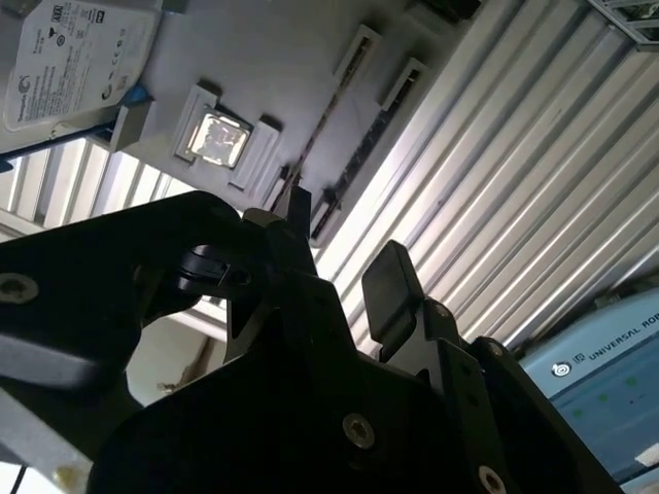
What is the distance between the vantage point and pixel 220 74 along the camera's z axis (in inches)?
10.77

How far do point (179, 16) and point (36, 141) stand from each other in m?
0.121

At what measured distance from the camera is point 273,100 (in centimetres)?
28.1

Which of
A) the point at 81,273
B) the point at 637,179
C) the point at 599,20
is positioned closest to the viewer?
the point at 81,273

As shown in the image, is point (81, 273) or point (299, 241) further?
point (299, 241)

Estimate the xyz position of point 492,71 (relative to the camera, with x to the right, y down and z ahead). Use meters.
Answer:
(0.112, -0.120, 0.276)

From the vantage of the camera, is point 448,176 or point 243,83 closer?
point 243,83

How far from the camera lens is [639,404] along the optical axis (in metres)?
0.380

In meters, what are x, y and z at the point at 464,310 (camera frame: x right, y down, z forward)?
(0.124, 0.058, 0.370)

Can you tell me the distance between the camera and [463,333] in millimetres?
382

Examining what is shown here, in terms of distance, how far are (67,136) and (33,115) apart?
39 millimetres

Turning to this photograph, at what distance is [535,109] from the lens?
0.287 m

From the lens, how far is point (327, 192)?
30.9 cm

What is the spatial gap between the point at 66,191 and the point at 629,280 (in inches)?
18.87

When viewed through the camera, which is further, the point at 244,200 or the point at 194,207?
the point at 244,200

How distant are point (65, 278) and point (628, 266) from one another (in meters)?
0.409

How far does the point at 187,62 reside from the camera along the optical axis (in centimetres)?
27.0

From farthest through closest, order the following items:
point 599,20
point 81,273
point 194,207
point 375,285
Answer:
point 599,20 → point 375,285 → point 194,207 → point 81,273

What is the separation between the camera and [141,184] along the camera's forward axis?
1.044ft

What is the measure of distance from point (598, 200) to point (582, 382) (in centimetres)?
17.0

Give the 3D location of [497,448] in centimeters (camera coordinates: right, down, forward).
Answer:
(3.0, 3.6, 7.2)

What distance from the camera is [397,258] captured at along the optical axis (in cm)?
14.1

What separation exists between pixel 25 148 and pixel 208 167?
0.121 m
